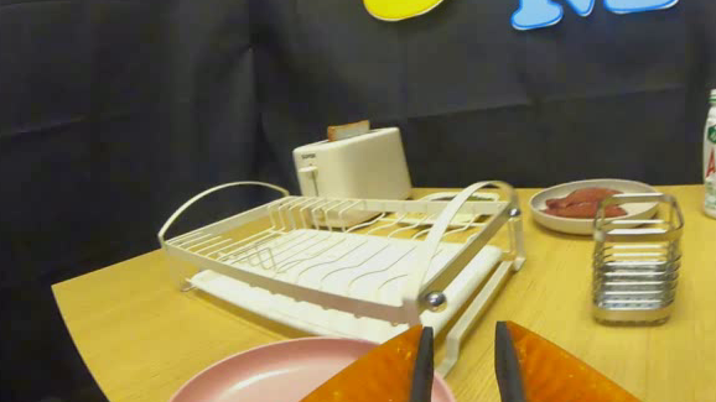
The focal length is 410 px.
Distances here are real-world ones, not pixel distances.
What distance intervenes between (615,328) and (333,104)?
93.6 centimetres

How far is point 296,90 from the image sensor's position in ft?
3.693

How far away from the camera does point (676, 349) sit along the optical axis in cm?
20.2

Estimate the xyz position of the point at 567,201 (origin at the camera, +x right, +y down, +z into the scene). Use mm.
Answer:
(324, 4, 573)

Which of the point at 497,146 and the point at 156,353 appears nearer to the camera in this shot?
the point at 156,353

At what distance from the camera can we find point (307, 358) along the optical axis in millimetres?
286

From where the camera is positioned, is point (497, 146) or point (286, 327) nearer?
point (286, 327)

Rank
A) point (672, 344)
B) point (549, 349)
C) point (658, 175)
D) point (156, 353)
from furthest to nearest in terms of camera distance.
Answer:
1. point (658, 175)
2. point (156, 353)
3. point (672, 344)
4. point (549, 349)

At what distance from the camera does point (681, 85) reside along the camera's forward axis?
518mm

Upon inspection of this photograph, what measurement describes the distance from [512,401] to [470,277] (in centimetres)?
29.3

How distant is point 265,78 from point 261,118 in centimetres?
14.1

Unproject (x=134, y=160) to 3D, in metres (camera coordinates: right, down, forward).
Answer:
(-0.612, -0.106, 0.970)

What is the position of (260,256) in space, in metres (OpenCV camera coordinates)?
(-0.144, 0.093, 0.578)

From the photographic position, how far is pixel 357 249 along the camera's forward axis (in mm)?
552

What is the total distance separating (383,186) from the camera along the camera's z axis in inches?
29.17

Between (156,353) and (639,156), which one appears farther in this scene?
(639,156)

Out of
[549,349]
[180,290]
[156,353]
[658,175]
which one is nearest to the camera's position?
[549,349]

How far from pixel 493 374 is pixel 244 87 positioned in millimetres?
1154

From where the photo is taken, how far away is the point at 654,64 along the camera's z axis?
0.540 meters

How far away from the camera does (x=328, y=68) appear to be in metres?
1.033

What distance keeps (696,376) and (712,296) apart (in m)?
0.123

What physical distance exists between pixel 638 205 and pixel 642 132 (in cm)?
21.3

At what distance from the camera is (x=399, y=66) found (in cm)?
89.6
